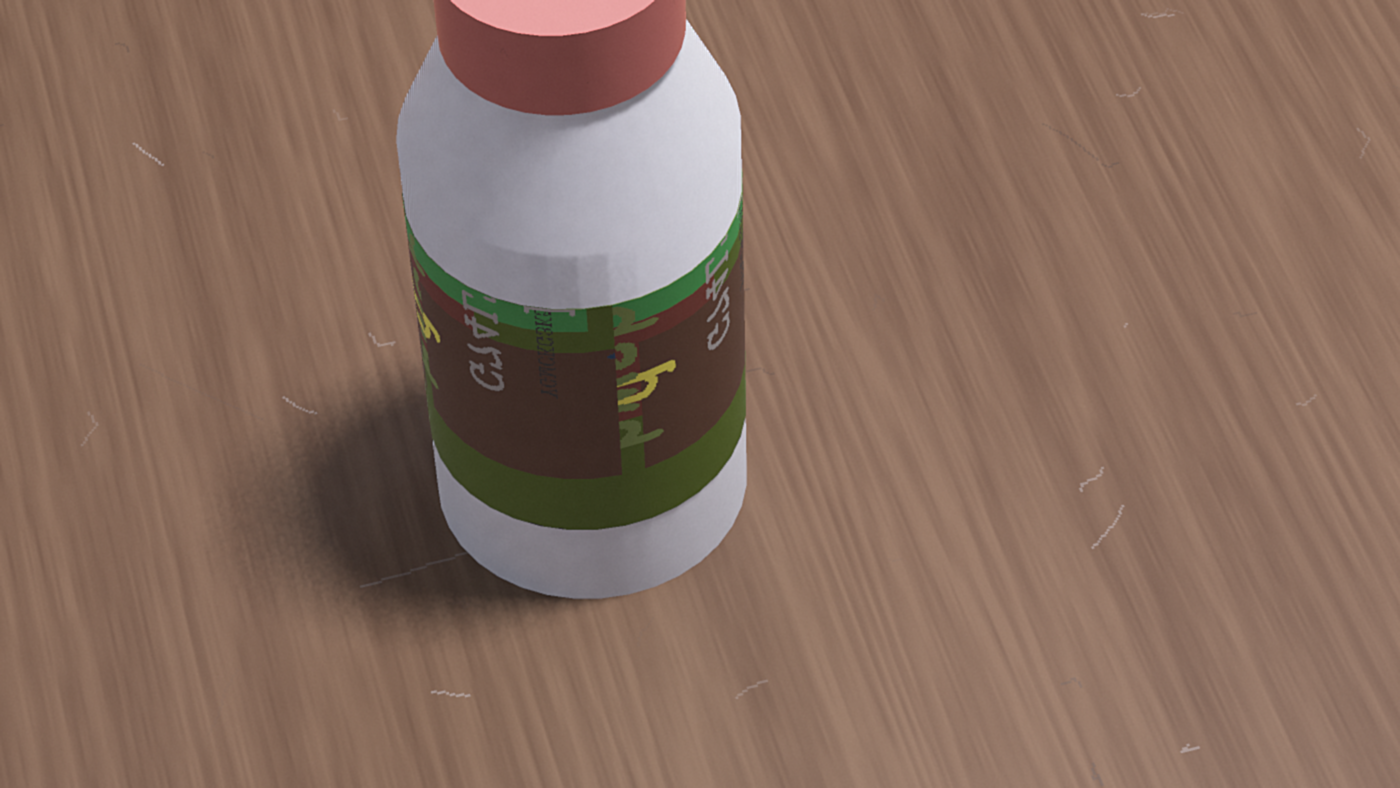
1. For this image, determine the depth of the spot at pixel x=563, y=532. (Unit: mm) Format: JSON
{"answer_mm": 474}
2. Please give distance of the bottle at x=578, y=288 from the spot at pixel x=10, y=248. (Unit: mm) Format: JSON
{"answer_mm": 126}
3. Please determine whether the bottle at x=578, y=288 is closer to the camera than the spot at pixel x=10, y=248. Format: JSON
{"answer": true}
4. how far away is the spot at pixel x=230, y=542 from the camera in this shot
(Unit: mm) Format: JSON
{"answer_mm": 492}
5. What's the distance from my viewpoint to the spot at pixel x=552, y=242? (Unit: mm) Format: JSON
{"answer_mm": 432}
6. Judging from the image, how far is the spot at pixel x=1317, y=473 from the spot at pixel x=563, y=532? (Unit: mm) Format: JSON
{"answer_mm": 106}
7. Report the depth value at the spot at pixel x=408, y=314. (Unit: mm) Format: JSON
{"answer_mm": 519}
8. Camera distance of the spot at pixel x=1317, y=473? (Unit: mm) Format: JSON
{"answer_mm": 496}
